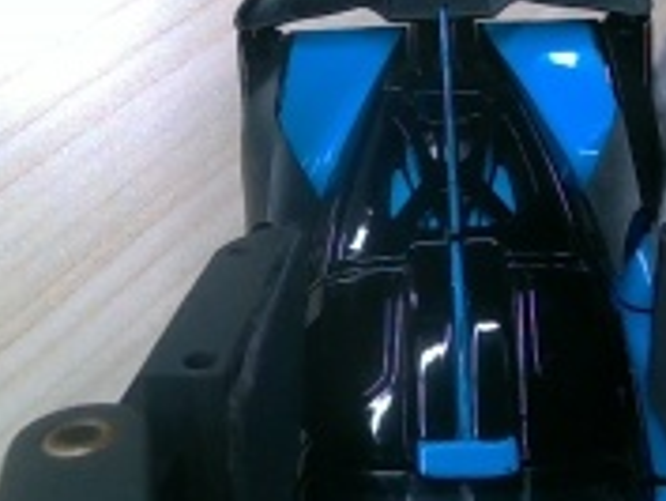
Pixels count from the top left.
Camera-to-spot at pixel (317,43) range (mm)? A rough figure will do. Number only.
126
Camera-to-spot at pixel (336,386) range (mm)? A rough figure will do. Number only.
90
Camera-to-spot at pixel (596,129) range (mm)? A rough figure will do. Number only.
110
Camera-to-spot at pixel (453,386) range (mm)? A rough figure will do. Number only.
86
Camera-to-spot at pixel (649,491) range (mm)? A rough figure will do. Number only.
84
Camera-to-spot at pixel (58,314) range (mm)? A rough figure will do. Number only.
148
